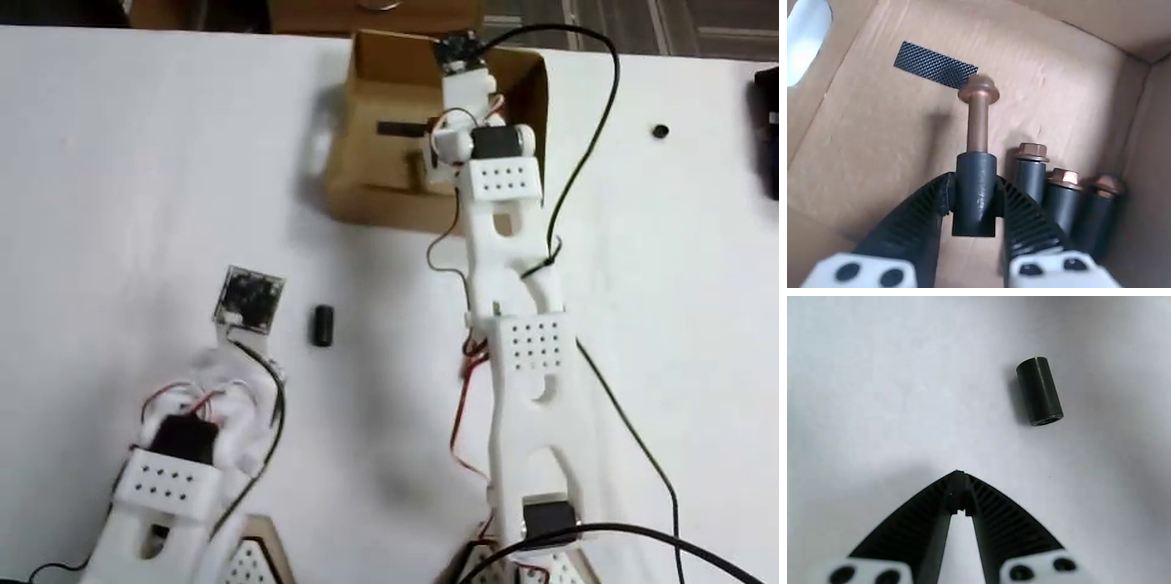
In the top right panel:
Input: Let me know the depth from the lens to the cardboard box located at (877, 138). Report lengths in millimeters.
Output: about 162 millimeters
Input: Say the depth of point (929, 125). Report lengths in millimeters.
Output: about 165 millimeters
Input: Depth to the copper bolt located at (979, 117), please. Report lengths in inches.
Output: about 5.3 inches
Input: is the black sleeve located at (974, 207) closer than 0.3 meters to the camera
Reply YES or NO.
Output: YES
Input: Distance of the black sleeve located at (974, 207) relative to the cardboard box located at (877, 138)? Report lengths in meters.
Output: about 0.078 meters
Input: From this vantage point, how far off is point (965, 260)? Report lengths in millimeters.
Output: about 156 millimeters
